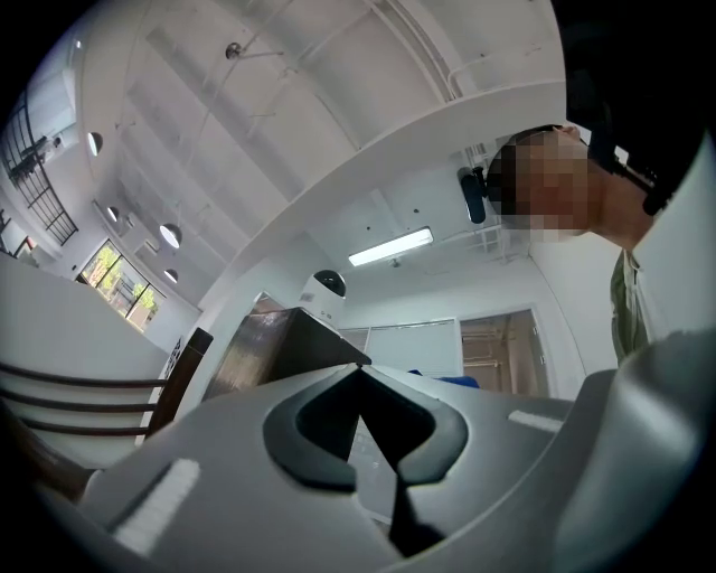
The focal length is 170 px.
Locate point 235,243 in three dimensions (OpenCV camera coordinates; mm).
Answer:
(-2949, -1010, 3477)

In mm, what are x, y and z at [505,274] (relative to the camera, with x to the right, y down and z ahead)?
(2154, -156, 2024)

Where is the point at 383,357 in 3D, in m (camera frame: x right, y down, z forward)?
(0.355, 1.038, 2.300)

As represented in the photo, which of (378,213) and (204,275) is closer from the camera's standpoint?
(378,213)

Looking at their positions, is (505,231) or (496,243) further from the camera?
(496,243)

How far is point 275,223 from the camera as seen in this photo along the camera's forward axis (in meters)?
1.220

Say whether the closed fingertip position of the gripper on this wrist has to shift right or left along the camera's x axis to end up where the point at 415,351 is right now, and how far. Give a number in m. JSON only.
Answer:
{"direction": "right", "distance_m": 0.758}

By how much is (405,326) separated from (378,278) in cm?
131.6

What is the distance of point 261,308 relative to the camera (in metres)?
3.578

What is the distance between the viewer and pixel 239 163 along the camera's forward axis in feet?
6.918

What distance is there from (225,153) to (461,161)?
11.598 ft

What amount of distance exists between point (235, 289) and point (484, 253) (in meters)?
4.094

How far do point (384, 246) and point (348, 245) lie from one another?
4.392 ft

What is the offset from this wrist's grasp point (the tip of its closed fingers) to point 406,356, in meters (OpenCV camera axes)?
(0.645, 0.911, 2.032)

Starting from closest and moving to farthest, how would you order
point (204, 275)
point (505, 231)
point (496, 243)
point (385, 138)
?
point (385, 138), point (505, 231), point (496, 243), point (204, 275)

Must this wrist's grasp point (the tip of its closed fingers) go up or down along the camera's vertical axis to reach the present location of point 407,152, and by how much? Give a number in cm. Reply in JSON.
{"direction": "up", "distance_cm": 70.5}

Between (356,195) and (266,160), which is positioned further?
(266,160)

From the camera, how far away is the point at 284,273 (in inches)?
123.72

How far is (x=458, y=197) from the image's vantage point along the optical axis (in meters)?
2.059

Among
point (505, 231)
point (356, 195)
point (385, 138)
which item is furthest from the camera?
point (505, 231)

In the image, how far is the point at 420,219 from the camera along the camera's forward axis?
2.526 m

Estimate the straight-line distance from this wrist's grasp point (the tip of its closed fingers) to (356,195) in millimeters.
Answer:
1007

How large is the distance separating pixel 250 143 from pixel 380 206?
7.627 ft

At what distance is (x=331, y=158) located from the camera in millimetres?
1981

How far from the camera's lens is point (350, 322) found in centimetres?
306.2

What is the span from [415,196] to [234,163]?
3.023 meters

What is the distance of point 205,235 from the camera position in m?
3.370
